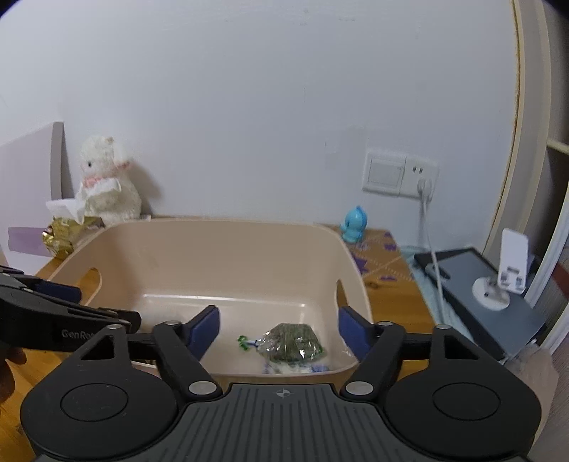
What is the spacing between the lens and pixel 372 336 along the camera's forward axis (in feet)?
0.316

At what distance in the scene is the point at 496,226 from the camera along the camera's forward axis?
0.535m

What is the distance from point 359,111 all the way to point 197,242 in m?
0.401

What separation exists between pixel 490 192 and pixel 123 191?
34.60 inches

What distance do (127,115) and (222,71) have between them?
0.819ft

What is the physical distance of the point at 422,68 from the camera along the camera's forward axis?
0.397 meters

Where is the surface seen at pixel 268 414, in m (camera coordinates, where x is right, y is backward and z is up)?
(-0.003, -0.049, -0.035)

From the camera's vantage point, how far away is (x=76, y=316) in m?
0.113

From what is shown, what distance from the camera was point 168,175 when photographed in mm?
563

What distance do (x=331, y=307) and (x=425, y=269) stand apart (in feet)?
1.110

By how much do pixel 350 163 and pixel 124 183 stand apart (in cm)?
49.3

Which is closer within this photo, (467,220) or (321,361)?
(321,361)

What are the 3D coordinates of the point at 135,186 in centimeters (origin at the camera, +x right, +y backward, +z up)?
(-36.8, -58.2, 15.8)

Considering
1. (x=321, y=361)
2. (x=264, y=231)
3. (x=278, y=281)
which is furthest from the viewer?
(x=278, y=281)

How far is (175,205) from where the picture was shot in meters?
0.602

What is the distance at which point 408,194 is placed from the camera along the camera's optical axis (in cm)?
54.0

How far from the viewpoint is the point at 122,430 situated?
0.037 meters

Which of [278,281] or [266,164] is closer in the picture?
[278,281]

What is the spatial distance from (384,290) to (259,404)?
385mm

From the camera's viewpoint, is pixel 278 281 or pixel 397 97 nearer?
pixel 278 281

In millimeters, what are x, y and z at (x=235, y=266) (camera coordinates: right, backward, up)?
(-59, -337, -21)

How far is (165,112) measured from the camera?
1.596 ft

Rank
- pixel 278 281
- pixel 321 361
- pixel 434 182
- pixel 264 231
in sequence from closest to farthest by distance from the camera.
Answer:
pixel 321 361 < pixel 264 231 < pixel 278 281 < pixel 434 182
